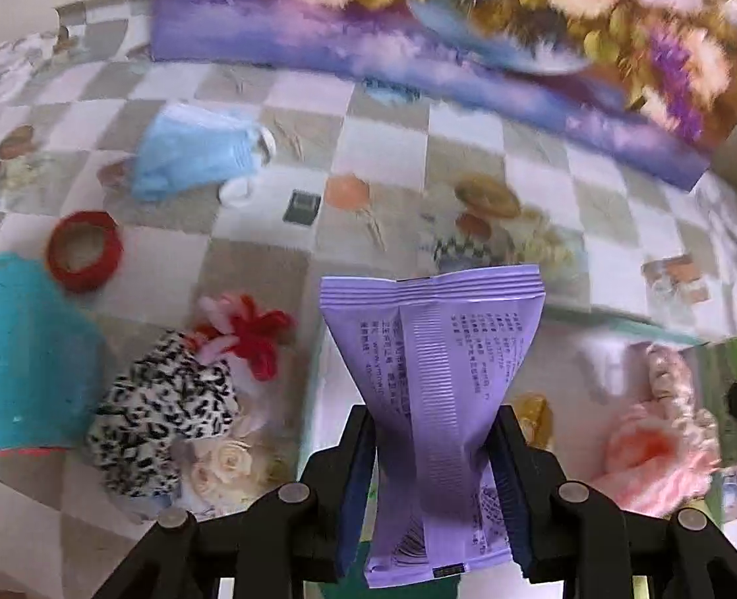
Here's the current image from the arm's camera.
I'd like the distance from the camera to the surface at column 670, row 348.
1) 252 millimetres
2) 1992 millimetres
3) 502 millimetres
4) 1000 millimetres
1)
How far does the camera sit from the surface at column 433, row 457?
1) 201 millimetres
2) 93 millimetres
3) 938 millimetres
4) 434 millimetres
2)
Let me know the depth of the surface at column 592, row 424.
1) 152 millimetres
2) 225 millimetres
2)
The surface at column 472, row 348 is further than the surface at column 314, row 492 by how much?
1) 57 millimetres
2) 14 millimetres
3) 7 millimetres
4) 28 millimetres
4)
How much farther from the viewer is the surface at column 695, row 24 than the surface at column 574, row 537?
1) 90 millimetres
2) 148 millimetres
2)
Could you work out the distance between the surface at column 695, row 24 and the surface at column 670, row 348?
1) 524 millimetres
2) 304 millimetres
3) 1555 millimetres
4) 903 millimetres
2)
